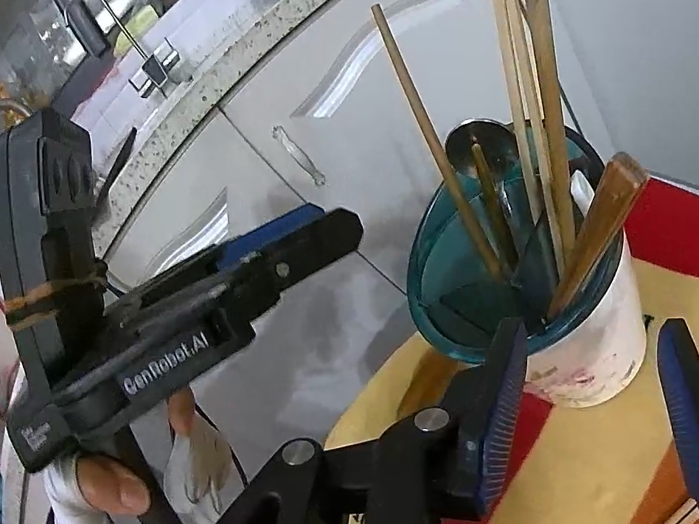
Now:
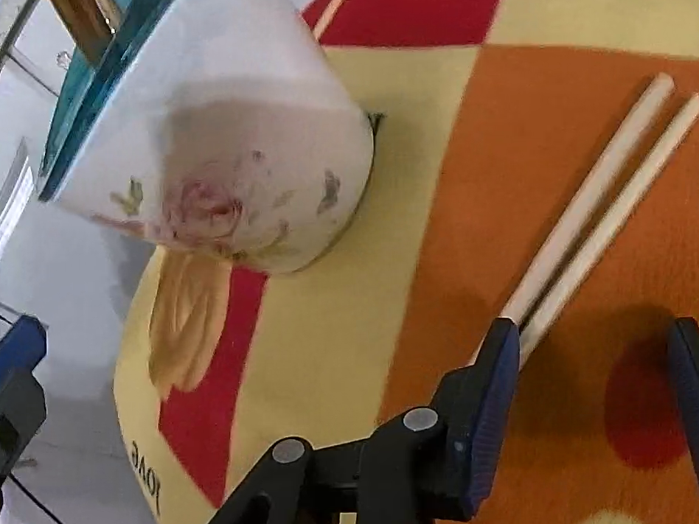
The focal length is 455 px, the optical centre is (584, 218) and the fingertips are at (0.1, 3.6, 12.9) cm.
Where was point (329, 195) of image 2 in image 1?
[628, 371]
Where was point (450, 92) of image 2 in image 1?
out of view
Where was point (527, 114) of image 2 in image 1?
out of view
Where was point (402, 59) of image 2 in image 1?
[665, 278]
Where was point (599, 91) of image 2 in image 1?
out of view
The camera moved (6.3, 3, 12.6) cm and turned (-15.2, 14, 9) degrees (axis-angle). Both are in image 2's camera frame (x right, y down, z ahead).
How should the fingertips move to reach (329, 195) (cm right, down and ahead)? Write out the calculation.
Same point in image 1: (628, 371)
Lens distortion: too large to triangulate
Depth by eye ≈ 15.1 cm
Right of the camera ≈ -9.5 cm
Down from the camera ≈ -0.8 cm
Offset = (right, down, depth) - fingertips = (-9.5, -0.8, 15.1) - (0.1, 3.6, 12.9) = (-9.6, -4.4, 2.2) cm
Between the fingers? no
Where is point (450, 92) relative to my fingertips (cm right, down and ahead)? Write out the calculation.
Same point in image 1: out of view, so can't triangulate
Depth by eye ≈ 17.9 cm
Right of the camera ≈ -5.6 cm
Down from the camera ≈ -5.3 cm
Offset = (right, down, depth) - fingertips = (-5.6, -5.3, 17.9) - (0.1, 3.6, 12.9) = (-5.7, -8.9, 5.0) cm
Between the fingers? no
